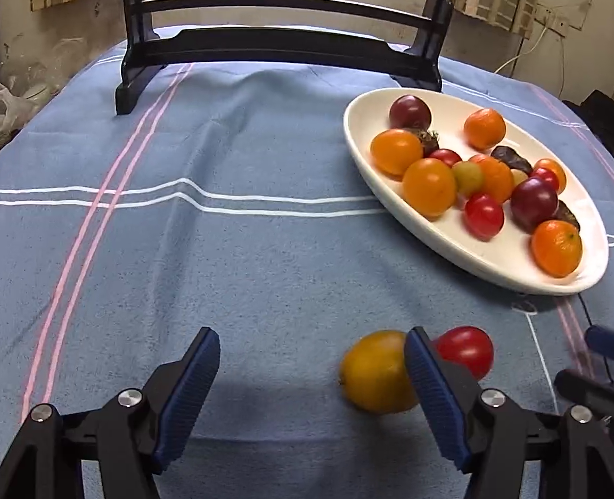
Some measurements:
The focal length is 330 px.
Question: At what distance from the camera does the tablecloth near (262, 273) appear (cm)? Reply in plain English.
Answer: In camera coordinates, the tablecloth near (262, 273) has a depth of 17.6 cm.

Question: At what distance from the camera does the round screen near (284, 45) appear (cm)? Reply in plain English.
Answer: In camera coordinates, the round screen near (284, 45) has a depth of 31.7 cm.

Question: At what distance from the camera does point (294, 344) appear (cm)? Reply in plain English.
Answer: In camera coordinates, point (294, 344) has a depth of 15.3 cm.

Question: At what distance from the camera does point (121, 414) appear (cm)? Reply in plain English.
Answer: In camera coordinates, point (121, 414) has a depth of 6.6 cm.

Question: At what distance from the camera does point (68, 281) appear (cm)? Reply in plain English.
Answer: In camera coordinates, point (68, 281) has a depth of 15.3 cm.

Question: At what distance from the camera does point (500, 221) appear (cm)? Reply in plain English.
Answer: In camera coordinates, point (500, 221) has a depth of 19.6 cm.

